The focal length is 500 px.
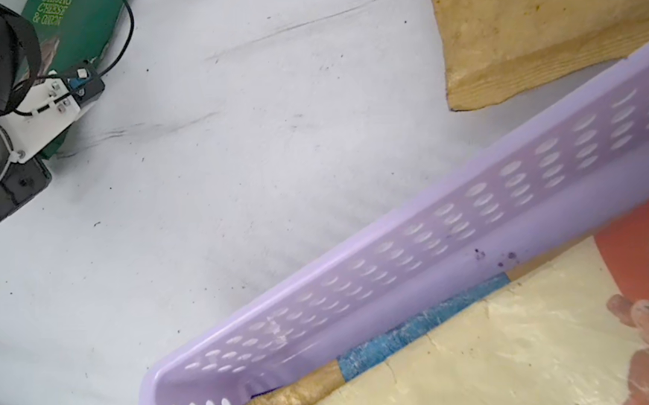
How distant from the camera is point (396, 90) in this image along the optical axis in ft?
1.08

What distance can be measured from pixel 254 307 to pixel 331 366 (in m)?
0.05

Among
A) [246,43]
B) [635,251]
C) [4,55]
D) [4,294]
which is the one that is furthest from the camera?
[4,294]

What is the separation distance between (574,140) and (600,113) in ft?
0.05

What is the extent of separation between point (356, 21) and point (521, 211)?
6.25 inches

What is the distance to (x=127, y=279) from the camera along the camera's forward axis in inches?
15.16

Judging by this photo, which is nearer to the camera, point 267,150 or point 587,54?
point 587,54

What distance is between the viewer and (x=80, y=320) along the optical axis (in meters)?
0.40

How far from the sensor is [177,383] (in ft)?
0.88

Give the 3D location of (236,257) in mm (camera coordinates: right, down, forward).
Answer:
(-64, 35, 349)

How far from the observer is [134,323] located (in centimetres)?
37.3

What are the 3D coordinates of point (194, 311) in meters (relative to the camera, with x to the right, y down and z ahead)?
(-0.096, 0.073, 0.353)

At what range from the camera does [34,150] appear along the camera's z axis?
34.0cm

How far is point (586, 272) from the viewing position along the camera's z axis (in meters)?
0.22

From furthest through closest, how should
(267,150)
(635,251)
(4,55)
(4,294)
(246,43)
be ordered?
1. (4,294)
2. (246,43)
3. (267,150)
4. (4,55)
5. (635,251)

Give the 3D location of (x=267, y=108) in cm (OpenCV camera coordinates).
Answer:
(-4.4, -6.5, 36.5)

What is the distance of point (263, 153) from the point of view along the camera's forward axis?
1.178ft

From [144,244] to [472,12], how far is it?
0.901ft

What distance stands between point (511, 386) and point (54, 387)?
35.0cm

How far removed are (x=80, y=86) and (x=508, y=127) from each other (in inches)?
11.68

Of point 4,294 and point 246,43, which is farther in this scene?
point 4,294

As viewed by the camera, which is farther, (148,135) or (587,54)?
(148,135)

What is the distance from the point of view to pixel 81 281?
40.7 cm
